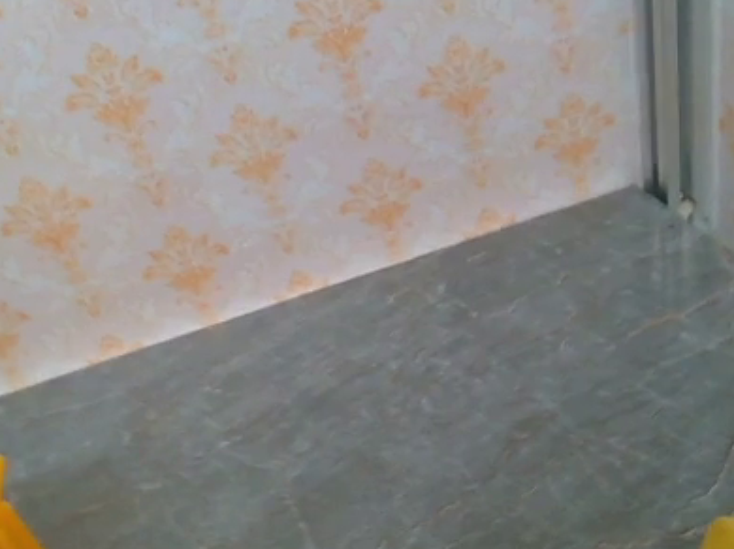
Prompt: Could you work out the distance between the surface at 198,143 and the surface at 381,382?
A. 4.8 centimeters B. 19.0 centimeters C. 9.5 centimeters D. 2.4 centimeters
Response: B

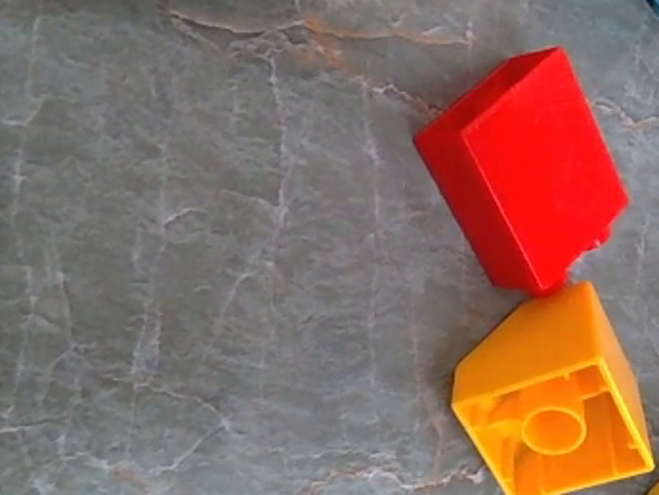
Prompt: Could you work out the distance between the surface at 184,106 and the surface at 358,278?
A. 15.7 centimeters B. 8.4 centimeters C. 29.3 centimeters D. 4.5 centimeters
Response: D

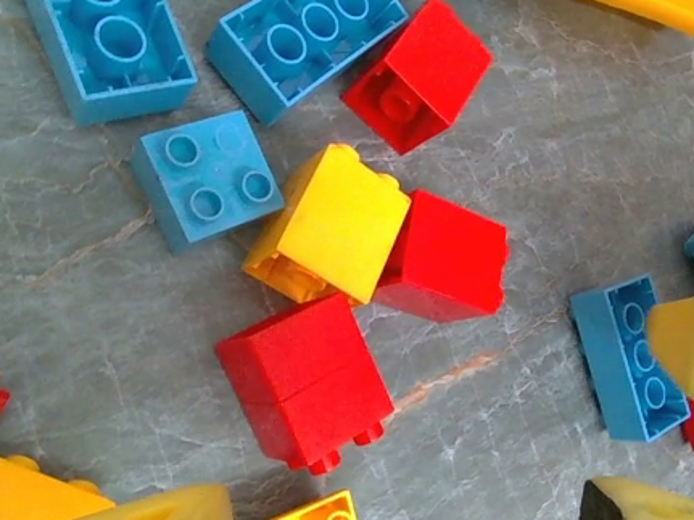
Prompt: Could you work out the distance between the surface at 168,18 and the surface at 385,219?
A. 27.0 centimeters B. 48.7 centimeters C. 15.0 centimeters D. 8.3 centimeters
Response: D

